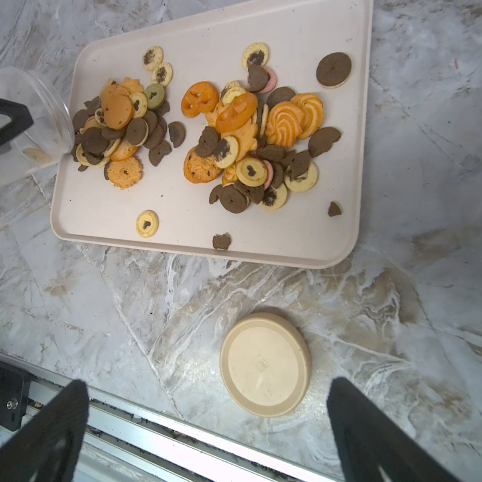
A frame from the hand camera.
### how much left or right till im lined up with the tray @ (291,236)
Right 3.1 inches

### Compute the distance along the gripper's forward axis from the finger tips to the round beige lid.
4.5 inches

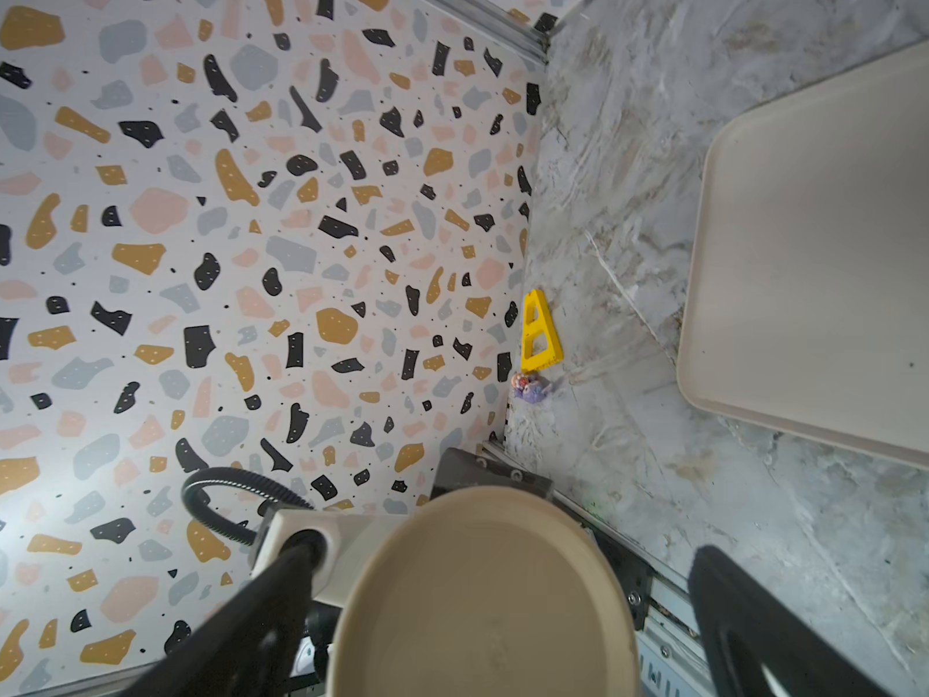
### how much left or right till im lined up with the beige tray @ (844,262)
Right 10.5 inches

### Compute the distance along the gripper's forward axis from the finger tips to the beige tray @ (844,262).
9.4 inches

